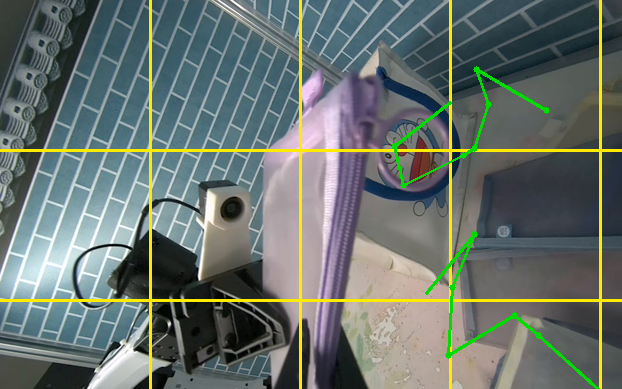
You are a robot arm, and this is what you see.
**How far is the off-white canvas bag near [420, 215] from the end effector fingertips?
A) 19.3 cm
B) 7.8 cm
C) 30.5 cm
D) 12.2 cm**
C

